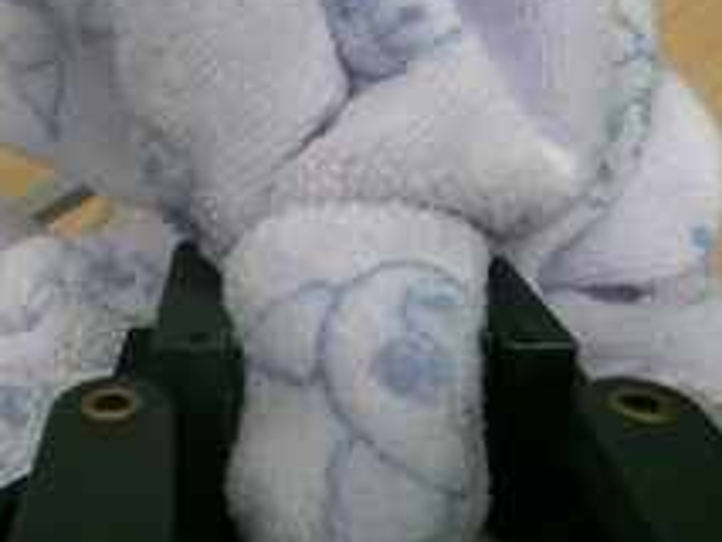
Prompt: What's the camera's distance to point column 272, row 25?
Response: 81 millimetres

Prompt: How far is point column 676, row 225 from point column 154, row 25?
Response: 73 millimetres

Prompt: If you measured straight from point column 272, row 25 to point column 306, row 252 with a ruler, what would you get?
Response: 26 millimetres

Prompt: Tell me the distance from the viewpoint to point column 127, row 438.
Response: 66 millimetres

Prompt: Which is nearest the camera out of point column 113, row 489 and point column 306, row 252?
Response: point column 113, row 489

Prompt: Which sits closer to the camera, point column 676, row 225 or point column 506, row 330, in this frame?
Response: point column 506, row 330

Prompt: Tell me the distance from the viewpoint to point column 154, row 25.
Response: 81 millimetres

